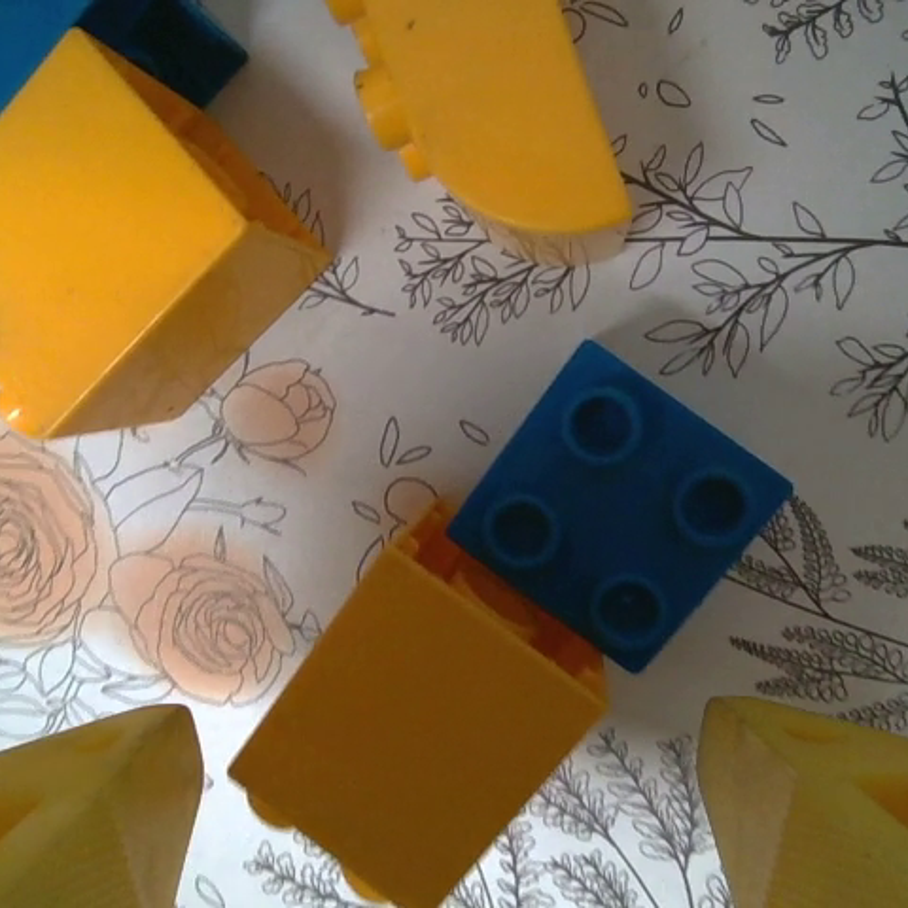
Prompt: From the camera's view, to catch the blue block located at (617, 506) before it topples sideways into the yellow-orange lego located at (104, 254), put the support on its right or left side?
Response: Left.

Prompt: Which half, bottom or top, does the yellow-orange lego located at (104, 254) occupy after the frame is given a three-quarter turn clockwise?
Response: Bottom.

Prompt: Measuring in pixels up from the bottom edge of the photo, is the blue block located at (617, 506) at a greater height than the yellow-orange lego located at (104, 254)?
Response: No.

